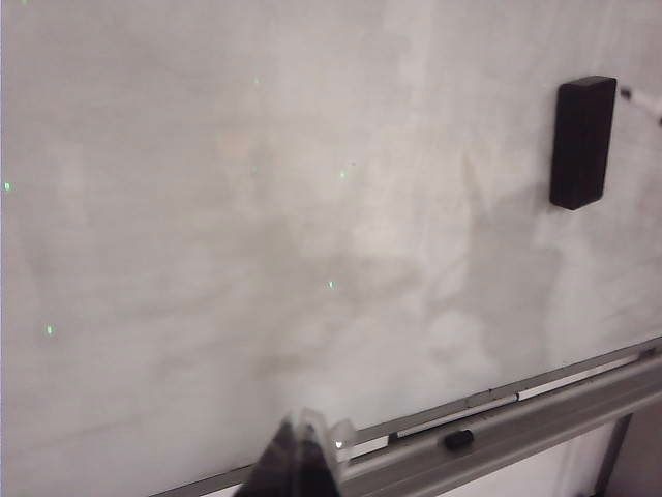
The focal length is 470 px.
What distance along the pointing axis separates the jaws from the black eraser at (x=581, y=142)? Approximately 30.3 cm.
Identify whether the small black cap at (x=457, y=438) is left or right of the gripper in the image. Right.
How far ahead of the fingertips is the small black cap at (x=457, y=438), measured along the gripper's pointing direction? Roughly 23.9 cm ahead of the tips.
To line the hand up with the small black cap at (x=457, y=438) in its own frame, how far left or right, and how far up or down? Move the gripper 14.7 cm right and 26.7 cm down.
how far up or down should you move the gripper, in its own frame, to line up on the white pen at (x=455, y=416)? The up/down offset of the white pen at (x=455, y=416) from the tool axis, in the gripper's own frame, is 26.0 cm down.
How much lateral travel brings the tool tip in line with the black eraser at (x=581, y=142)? Something like 23.9 cm right.
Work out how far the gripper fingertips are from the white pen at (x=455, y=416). 39.9 cm, roughly.
